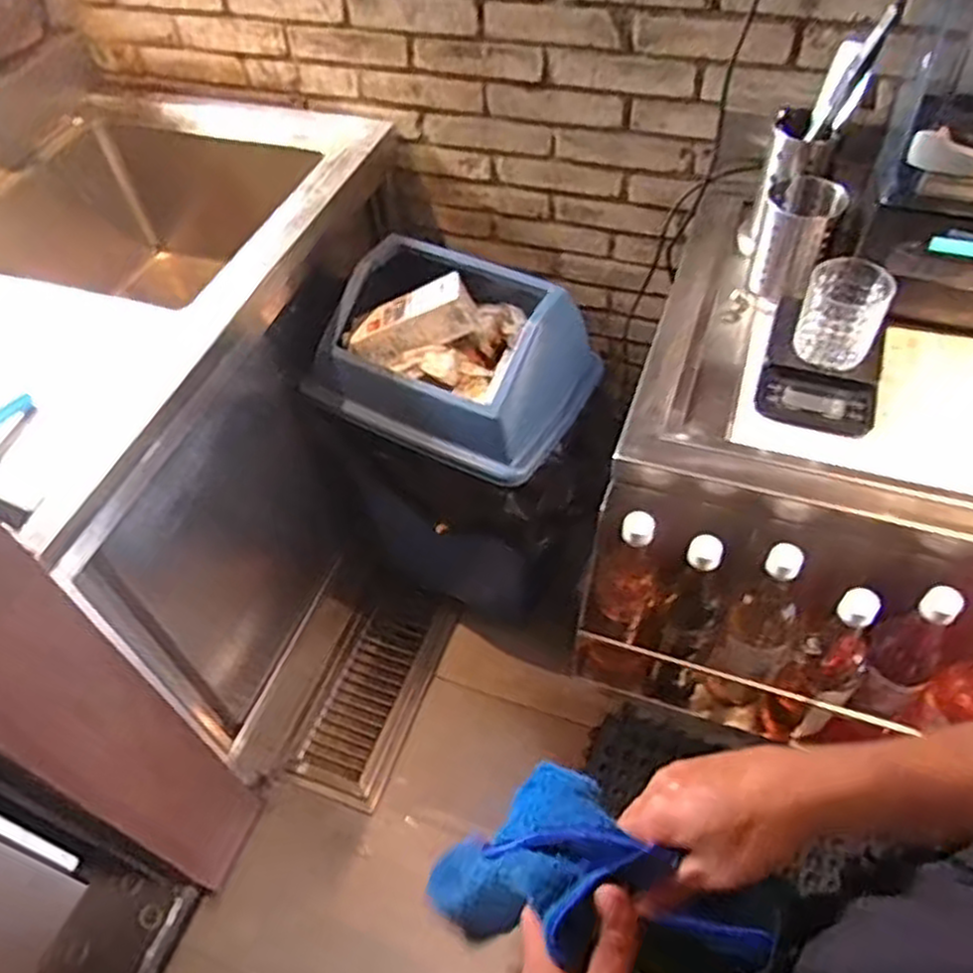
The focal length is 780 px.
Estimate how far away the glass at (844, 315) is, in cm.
89.0
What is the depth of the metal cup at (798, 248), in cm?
98.9
